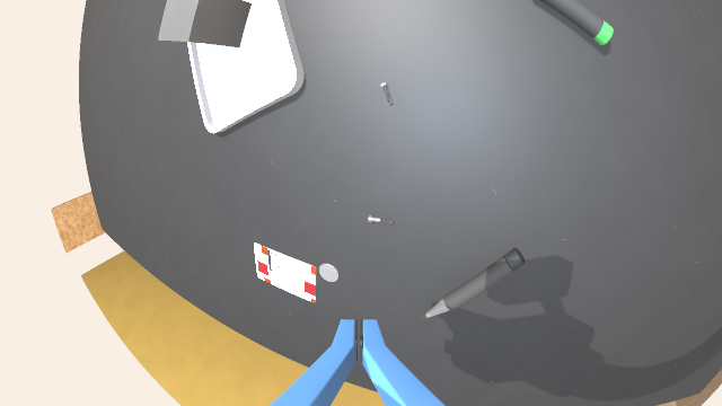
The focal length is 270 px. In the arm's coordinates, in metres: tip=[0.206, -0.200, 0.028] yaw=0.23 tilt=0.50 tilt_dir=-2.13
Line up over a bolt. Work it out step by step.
Bolt: at (379, 220)
Spot straight below the gripper: (411, 224)
Offset right in the image ≈ -0.025 m
Offset up in the image ≈ 0.002 m
Image right, in the arm's axes = (cos(yaw), sin(yaw)) = (cos(0.23), sin(0.23)) = (0.974, 0.228)
Image up, in the arm's axes = (-sin(yaw), cos(yaw)) = (-0.228, 0.974)
Move = offset right × image right + offset up × image up = -0.025 × (0.974, 0.228) + 0.002 × (-0.228, 0.974) = (-0.025, -0.004) m
New position = tip + move = (0.206, -0.200) + (-0.025, -0.004) = (0.181, -0.204) m
Length of the move = √((-0.025)² + (-0.004)²) = 0.025 m
Lined up to begin with (within 0.02 m)? 0.025 ≥ 0.02, so no
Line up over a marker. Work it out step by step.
Marker: at (478, 283)
Spot straight below the gripper: (411, 224)
Offset right in the image ≈ 0.064 m
Offset up in the image ≈ -0.035 m
Image right, in the arm's axes = (cos(yaw), sin(yaw)) = (cos(0.23), sin(0.23)) = (0.974, 0.228)
Image up, in the arm's axes = (-sin(yaw), cos(yaw)) = (-0.228, 0.974)
Move = offset right × image right + offset up × image up = 0.064 × (0.974, 0.228) + (-0.035) × (-0.228, 0.974) = (0.070, -0.019) m
New position = tip + move = (0.206, -0.200) + (0.070, -0.019) = (0.276, -0.219) m
Length of the move = √(0.070² + (-0.019)²) = 0.073 m
Lined up to begin with (within 0.02 m)? 0.073 ≥ 0.02, so no
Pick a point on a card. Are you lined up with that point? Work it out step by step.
Card: at (285, 272)
Spot straight below the gripper: (411, 224)
Offset right in the image ≈ -0.134 m
Offset up in the image ≈ -0.085 m
Image right, in the arm's axes = (cos(yaw), sin(yaw)) = (cos(0.23), sin(0.23)) = (0.974, 0.228)
Image up, in the arm's axes = (-sin(yaw), cos(yaw)) = (-0.228, 0.974)
Move = offset right × image right + offset up × image up = -0.134 × (0.974, 0.228) + (-0.085) × (-0.228, 0.974) = (-0.111, -0.113) m
New position = tip + move = (0.206, -0.200) + (-0.111, -0.113) = (0.095, -0.313) m
Length of the move = √((-0.111)² + (-0.113)²) = 0.158 m
Lined up (within 0.02 m)? 0.158 ≥ 0.02, so no
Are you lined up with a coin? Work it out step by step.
Coin: at (328, 272)
Spot straight below the gripper: (411, 224)
Offset right in the image ≈ -0.077 m
Offset up in the image ≈ -0.066 m
Image right, in the arm's axes = (cos(yaw), sin(yaw)) = (cos(0.23), sin(0.23)) = (0.974, 0.228)
Image up, in the arm's axes = (-sin(yaw), cos(yaw)) = (-0.228, 0.974)
Move = offset right × image right + offset up × image up = -0.077 × (0.974, 0.228) + (-0.066) × (-0.228, 0.974) = (-0.060, -0.082) m
New position = tip + move = (0.206, -0.200) + (-0.060, -0.082) = (0.146, -0.282) m
Length of the move = √((-0.060)² + (-0.082)²) = 0.102 m
Lined up (within 0.02 m)? 0.102 ≥ 0.02, so no
